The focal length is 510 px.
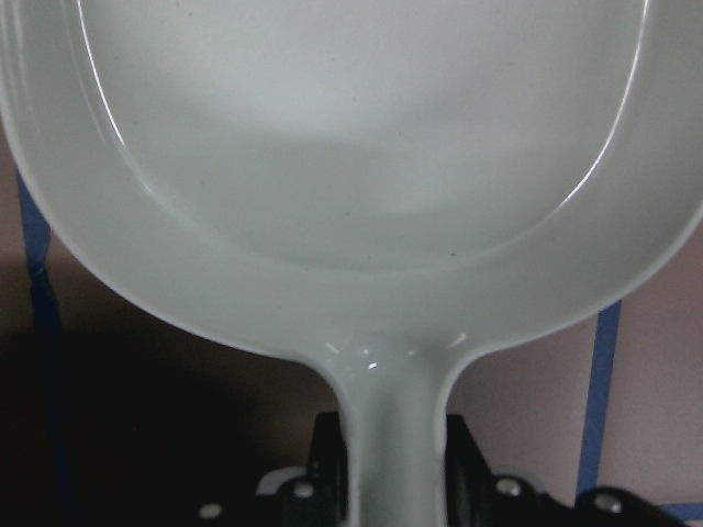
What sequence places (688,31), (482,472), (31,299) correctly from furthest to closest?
(31,299)
(688,31)
(482,472)

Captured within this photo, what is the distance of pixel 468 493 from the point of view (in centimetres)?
11.9

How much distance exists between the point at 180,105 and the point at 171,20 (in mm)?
28

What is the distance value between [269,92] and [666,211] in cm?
14.3

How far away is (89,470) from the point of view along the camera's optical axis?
0.22 meters

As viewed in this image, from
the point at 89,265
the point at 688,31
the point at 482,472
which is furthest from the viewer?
the point at 688,31

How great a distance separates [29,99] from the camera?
0.15 m

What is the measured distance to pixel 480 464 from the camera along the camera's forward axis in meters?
0.12

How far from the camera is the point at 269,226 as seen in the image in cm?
19.8

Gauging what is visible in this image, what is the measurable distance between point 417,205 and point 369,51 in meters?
0.06

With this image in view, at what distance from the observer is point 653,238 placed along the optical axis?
0.17 metres

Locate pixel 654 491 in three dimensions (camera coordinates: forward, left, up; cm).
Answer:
(24.7, -14.6, -11.1)

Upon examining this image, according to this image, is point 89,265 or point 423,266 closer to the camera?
point 89,265

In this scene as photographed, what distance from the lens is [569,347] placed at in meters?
0.23

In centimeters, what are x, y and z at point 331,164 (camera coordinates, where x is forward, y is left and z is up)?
(19.7, 0.9, 3.8)

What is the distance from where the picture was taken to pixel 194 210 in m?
0.19

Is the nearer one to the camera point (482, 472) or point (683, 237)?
point (482, 472)

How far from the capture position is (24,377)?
0.21 metres

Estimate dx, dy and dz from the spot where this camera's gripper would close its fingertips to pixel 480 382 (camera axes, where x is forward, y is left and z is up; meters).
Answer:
(0.068, -0.045, 0.004)

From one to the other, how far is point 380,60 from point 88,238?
11.8cm

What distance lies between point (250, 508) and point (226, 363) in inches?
4.42

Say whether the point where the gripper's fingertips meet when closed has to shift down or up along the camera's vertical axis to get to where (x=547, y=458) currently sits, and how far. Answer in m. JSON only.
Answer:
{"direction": "down", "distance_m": 0.034}

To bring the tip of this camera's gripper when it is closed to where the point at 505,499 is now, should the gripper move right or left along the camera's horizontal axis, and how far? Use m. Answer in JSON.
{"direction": "right", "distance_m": 0.021}

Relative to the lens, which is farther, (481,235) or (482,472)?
(481,235)

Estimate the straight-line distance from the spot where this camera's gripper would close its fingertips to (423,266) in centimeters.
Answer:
7.0

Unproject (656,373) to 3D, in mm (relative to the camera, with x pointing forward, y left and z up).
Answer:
(234, -139, -51)

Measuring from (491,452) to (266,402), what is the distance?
106 millimetres
